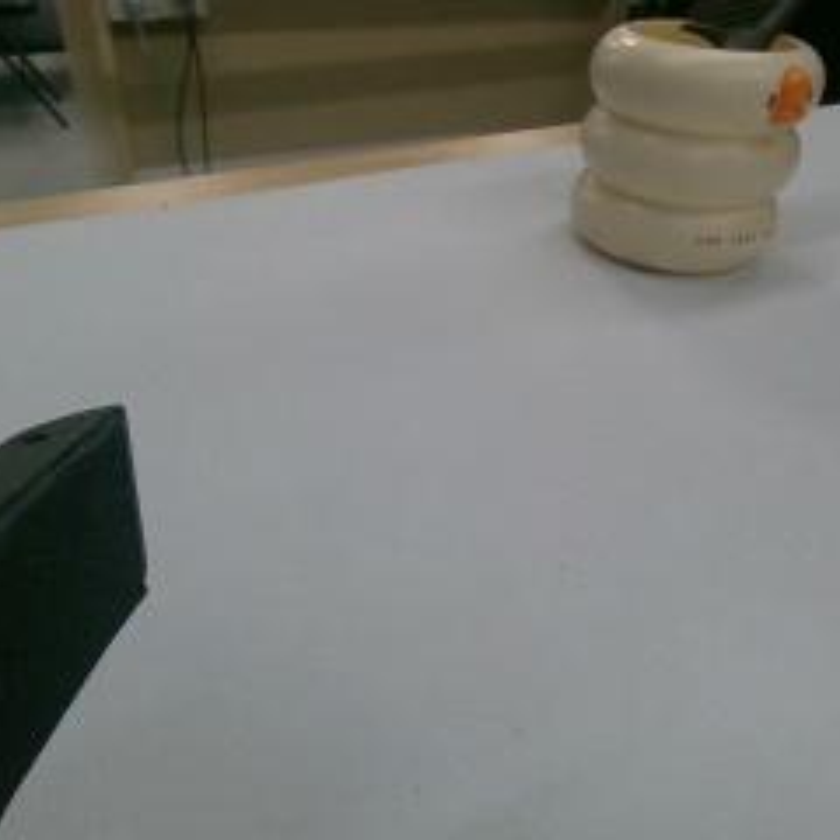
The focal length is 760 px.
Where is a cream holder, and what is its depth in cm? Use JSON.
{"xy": [687, 127], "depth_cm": 32.6}
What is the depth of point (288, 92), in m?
1.542
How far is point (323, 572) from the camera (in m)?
0.205
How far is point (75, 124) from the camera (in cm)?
279.9
